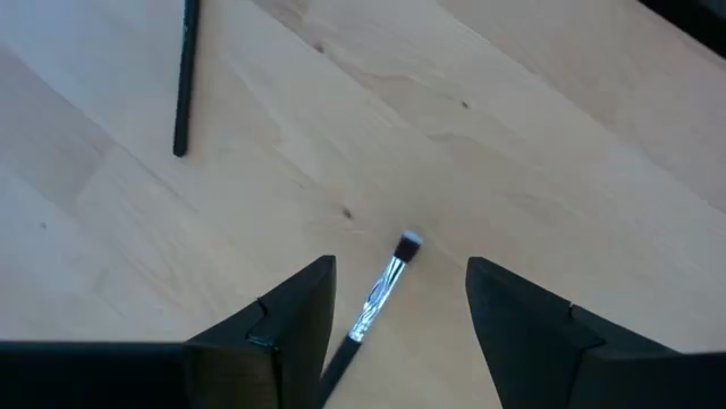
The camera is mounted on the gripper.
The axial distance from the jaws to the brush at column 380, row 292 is 0.05 meters.
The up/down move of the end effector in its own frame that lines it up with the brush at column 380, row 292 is 0.04 meters down.
